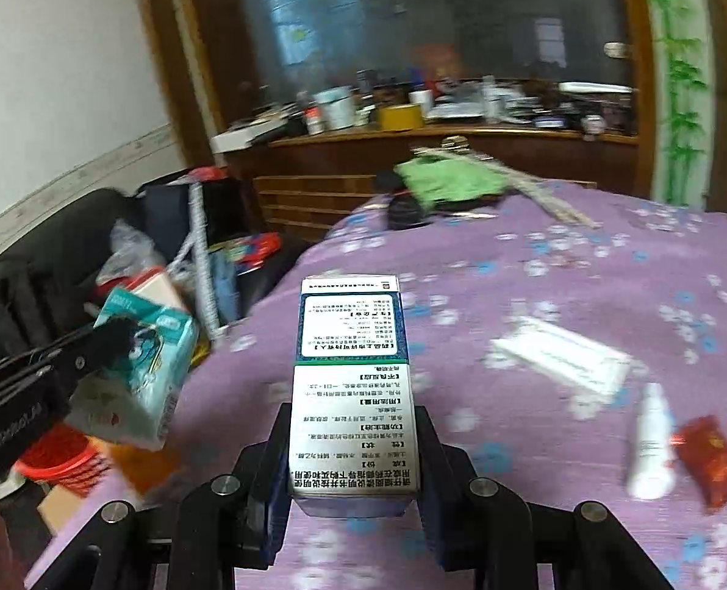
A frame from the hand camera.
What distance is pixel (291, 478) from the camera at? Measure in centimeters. Roughly 8.5 cm from the viewpoint.
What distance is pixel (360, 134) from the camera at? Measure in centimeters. Roughly 84.6 cm from the viewpoint.
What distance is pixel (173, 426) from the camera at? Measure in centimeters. Roughly 28.6 cm from the viewpoint.
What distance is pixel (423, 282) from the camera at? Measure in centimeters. Roughly 41.0 cm from the viewpoint.
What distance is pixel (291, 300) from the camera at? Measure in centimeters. Roughly 41.7 cm from the viewpoint.
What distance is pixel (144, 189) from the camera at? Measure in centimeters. Roughly 108.8 cm from the viewpoint.
